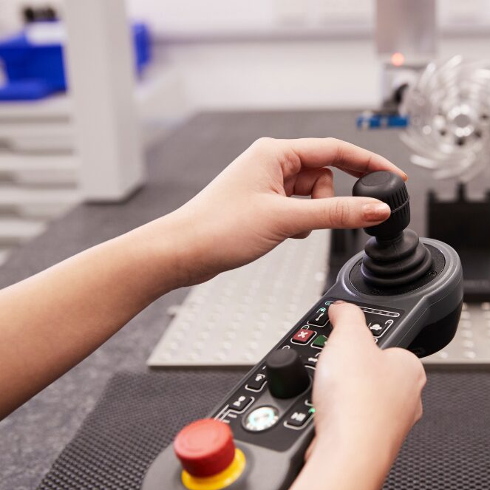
How far apart, point to point, are the spot at <253, 207> and the black joystick handle at <391, 236> in inches? No need to be exact.
~4 inches
What's the straight distance from the spot at <387, 28> over to the spot at <293, 252> in inches? No need to be exact.
~10 inches
Note to self: check how much farther the spot at <293, 252> is from the camera than the black joystick handle at <391, 236>. In inches, please. No need to be exact.
~16 inches
I'd like to know which is nearer the camera: the spot at <194, 364> or the spot at <253, 207>.
The spot at <253, 207>
